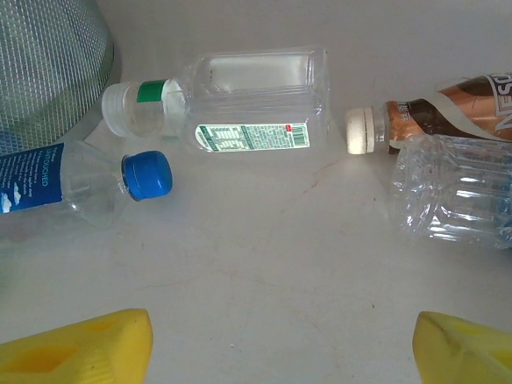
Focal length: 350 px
the brown bottle at pixel <465, 109> depth along approach from the gripper tips ... 15 cm
the blue-capped bottle at pixel <78, 182> forward offset from the fingertips along the gripper's pointing direction ... 12 cm
the blue-capped bottle at pixel <78, 182> left/right from fingers ... left 12 cm
horizontal and vertical end effector correction for the brown bottle at pixel <465, 109> ... right 11 cm and up 3 cm
